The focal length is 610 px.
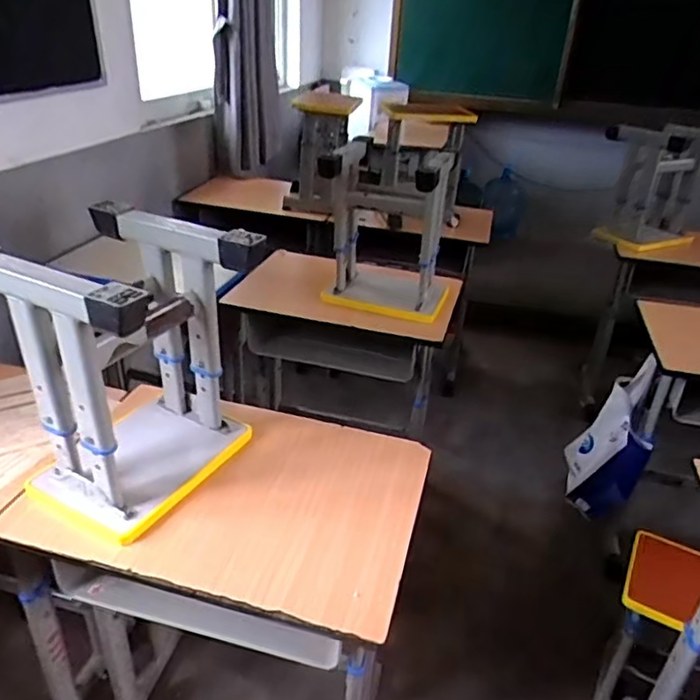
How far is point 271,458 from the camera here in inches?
43.27

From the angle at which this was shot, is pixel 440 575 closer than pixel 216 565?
No

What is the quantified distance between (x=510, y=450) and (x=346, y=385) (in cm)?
65.1

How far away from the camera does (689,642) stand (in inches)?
47.07

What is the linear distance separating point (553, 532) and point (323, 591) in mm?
1240

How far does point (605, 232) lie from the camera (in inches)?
92.11

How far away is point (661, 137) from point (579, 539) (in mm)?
1436

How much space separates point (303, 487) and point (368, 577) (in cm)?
20.1

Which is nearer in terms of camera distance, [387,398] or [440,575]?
[440,575]

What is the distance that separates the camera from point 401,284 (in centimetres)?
185.4

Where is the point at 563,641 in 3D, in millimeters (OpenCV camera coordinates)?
(577, 786, 1637)

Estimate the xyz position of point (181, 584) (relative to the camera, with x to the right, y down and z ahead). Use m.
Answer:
(-0.246, 0.342, 0.886)

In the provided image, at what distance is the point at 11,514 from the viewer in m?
0.968

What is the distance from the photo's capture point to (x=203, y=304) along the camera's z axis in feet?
3.461

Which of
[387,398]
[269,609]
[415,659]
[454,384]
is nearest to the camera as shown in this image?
[269,609]

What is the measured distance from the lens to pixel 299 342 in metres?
1.775

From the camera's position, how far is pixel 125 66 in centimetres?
217.9

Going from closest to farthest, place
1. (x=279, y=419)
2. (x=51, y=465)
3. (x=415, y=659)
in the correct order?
(x=51, y=465)
(x=279, y=419)
(x=415, y=659)

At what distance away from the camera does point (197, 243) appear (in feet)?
3.218

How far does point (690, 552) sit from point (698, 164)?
1517mm

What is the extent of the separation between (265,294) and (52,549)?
37.14 inches

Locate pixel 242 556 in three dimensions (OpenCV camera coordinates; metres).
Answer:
(-0.164, 0.313, 0.919)

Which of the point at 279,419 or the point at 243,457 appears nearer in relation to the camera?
the point at 243,457
